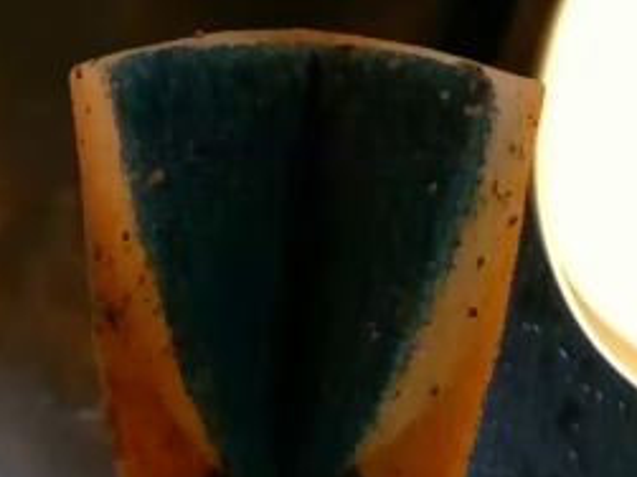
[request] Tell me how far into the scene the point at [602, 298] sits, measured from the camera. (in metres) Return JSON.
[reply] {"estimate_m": 0.248}
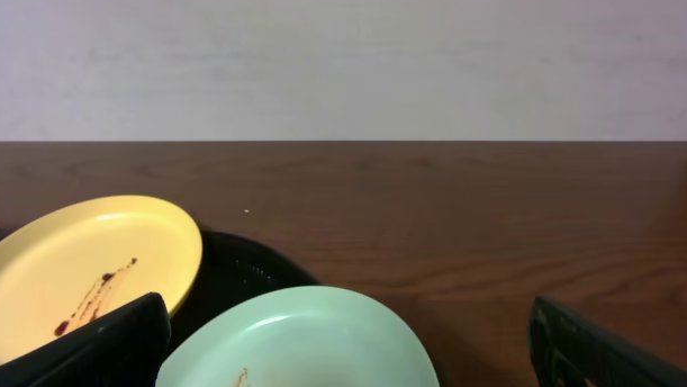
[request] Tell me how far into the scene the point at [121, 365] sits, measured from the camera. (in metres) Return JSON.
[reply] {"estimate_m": 0.078}
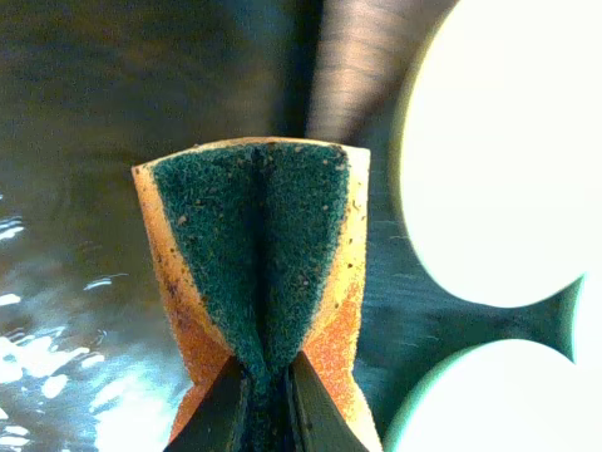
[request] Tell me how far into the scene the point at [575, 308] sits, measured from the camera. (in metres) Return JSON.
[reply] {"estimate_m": 0.291}
